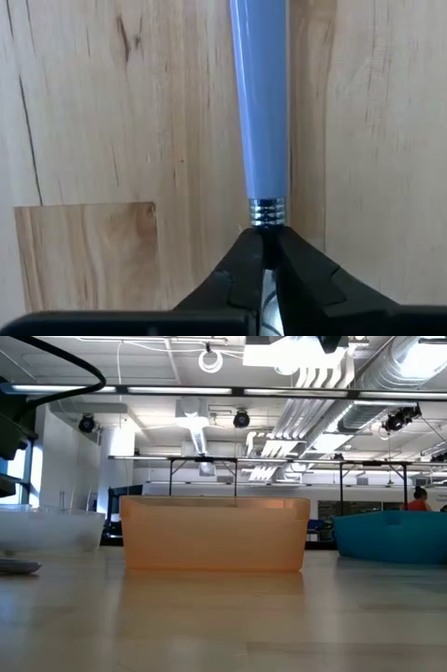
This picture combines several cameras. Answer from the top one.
Give your best guess for how wide the ringed collar near 265,211 is. No need to be exact.
1 cm
how far away is the pale lavender handle near 260,102 from the ringed collar near 265,211
No need to be exact.
3 cm
